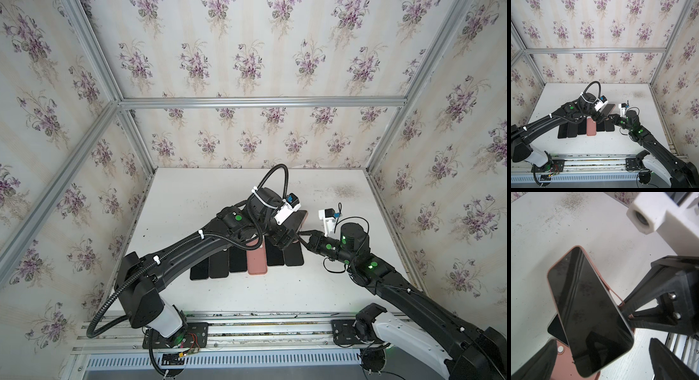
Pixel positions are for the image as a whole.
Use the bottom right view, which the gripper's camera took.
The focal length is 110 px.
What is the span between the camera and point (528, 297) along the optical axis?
0.305 meters

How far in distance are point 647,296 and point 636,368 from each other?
0.272 m

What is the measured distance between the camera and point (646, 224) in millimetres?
103

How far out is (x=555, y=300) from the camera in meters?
0.143

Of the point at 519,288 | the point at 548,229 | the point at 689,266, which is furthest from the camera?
the point at 548,229

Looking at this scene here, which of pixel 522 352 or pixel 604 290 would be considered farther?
pixel 522 352

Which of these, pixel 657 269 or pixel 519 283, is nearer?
pixel 657 269

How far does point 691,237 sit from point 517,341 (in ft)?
1.274

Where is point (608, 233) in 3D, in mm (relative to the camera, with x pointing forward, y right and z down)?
(412, 13, -192)

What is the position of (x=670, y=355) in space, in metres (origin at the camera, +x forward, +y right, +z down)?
(0.071, 0.044, 0.044)

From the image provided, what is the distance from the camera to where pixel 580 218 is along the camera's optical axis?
0.418 meters

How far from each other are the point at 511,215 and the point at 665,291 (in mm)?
546

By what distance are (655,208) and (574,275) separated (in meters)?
0.111

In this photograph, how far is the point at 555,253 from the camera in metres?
0.358

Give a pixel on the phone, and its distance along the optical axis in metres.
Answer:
(586,309), 0.124 metres

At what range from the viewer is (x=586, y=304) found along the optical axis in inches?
4.95

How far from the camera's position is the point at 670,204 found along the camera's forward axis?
0.084 m

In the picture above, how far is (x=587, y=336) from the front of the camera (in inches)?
4.58
